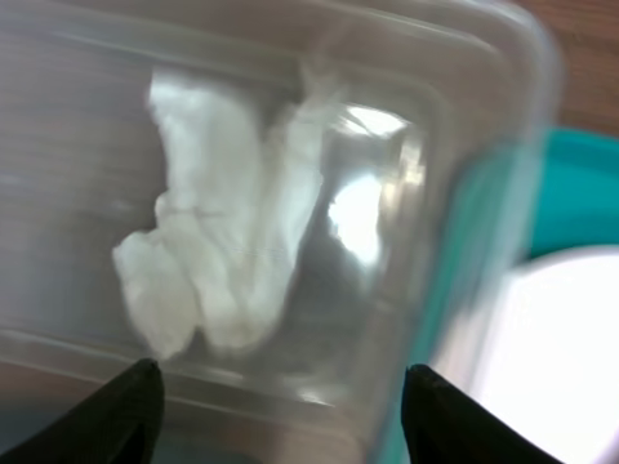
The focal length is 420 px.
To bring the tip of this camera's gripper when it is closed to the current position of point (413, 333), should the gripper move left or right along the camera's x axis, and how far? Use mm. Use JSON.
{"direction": "right", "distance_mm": 62}

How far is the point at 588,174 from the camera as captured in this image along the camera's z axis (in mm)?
229

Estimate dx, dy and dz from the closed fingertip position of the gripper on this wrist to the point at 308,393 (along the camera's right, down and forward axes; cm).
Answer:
(0.6, 5.7, 13.9)

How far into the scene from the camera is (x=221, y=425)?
235 mm

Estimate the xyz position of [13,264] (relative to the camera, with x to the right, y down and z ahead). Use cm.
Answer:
(-16.4, 1.8, 22.1)

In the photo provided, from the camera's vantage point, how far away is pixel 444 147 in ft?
0.740

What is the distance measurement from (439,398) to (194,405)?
19.3 centimetres

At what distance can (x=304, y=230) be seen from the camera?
8.77 inches

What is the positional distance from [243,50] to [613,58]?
0.195 meters

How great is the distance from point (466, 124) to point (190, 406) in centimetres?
21.7

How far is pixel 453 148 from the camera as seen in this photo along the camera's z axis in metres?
0.225

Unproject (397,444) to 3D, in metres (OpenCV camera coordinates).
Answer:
(0.047, 0.114, 0.226)

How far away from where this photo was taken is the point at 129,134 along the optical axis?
0.218 metres

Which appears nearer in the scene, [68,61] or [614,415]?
[68,61]

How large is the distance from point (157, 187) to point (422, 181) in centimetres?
14.0

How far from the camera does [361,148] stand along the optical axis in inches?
8.69

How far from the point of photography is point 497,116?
0.226 metres

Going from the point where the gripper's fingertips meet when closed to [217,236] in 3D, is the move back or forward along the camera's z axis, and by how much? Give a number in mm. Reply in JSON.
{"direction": "forward", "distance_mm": 123}

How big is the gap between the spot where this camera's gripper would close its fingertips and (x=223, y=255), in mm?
131

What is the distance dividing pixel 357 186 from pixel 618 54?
0.505 feet

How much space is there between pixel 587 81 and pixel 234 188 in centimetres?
19.6

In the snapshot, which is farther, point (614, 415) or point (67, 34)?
point (614, 415)

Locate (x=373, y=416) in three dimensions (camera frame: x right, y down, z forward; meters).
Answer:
(0.035, 0.103, 0.234)

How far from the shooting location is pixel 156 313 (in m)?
0.222
